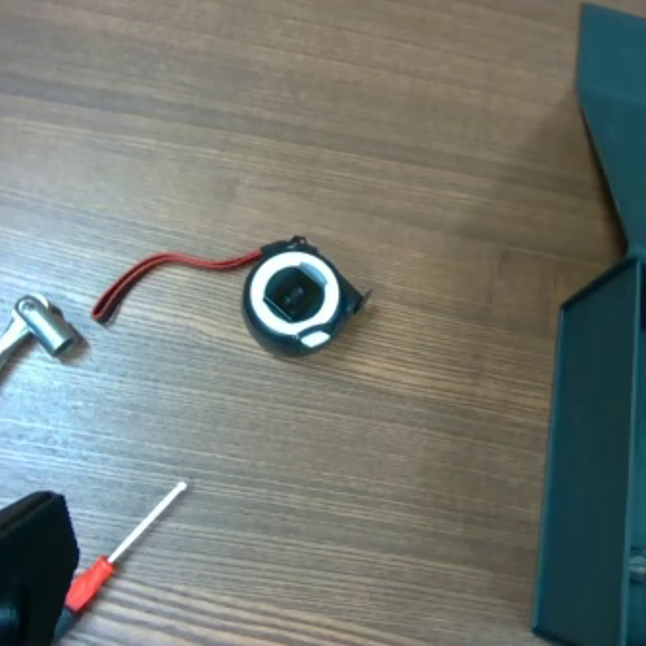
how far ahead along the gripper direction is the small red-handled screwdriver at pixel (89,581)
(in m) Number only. 0.128
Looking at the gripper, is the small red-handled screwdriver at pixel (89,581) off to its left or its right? left
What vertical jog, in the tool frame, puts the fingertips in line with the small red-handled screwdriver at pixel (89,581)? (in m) down: 0.169
